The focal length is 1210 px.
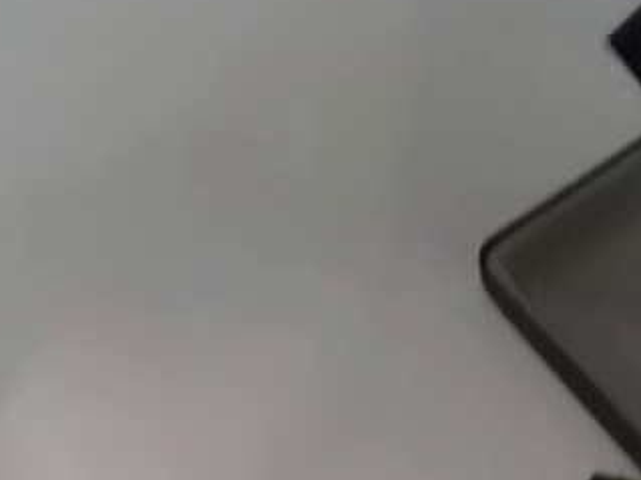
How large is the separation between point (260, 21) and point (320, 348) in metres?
0.11

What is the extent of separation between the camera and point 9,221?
0.34 meters

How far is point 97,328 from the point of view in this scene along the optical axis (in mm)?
319

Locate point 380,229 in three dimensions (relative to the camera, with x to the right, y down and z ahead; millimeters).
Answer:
(16, -3, 321)

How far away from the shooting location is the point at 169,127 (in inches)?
13.57

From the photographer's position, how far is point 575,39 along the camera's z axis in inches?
13.41

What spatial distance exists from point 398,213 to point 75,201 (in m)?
0.09

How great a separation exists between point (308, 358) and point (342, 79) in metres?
0.09

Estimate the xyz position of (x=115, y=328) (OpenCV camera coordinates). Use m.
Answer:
(-0.053, 0.023, 0.318)

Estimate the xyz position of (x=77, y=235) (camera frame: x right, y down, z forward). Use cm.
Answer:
(-6.6, -0.1, 33.3)

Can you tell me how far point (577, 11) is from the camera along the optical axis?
13.59 inches

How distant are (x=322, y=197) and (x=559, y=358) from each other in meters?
0.08

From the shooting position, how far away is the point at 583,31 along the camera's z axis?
342mm

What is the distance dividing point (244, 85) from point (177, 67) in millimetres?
22

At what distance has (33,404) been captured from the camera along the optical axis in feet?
1.02

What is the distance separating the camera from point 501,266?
31.2 cm

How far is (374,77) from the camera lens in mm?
343

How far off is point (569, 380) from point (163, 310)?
0.343 ft
